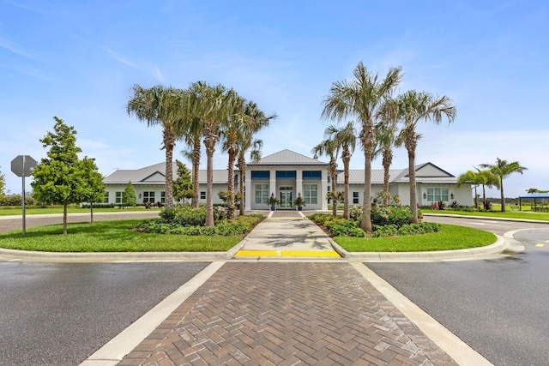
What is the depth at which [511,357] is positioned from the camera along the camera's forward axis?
10.5 feet

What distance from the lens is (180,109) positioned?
1480 centimetres

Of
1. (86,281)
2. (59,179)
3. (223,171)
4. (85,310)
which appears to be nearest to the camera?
(85,310)

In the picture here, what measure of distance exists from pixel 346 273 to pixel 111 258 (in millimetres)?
7205

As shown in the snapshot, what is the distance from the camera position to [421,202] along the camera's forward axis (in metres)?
38.4

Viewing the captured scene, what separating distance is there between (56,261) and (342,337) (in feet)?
29.1

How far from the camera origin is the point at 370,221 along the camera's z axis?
43.7 ft

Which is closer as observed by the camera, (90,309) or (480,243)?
(90,309)

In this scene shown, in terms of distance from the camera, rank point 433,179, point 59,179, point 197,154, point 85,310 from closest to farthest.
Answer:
point 85,310 → point 59,179 → point 197,154 → point 433,179

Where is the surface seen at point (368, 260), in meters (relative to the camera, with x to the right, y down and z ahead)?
(2.92, 2.40, 8.53)

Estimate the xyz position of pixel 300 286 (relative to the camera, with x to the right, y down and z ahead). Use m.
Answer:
(0.56, 2.20, 5.82)

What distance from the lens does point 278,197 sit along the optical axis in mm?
35531

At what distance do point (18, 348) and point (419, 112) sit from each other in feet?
60.1

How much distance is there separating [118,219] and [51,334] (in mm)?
21914

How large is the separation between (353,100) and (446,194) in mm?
32353

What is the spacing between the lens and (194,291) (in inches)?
217

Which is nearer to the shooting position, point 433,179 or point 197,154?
point 197,154

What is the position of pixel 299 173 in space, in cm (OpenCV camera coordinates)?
(313, -117, 3391)

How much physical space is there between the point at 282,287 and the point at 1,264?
8391mm

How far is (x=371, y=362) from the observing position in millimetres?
3012

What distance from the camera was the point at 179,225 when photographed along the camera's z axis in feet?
46.1

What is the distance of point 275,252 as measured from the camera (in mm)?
9609
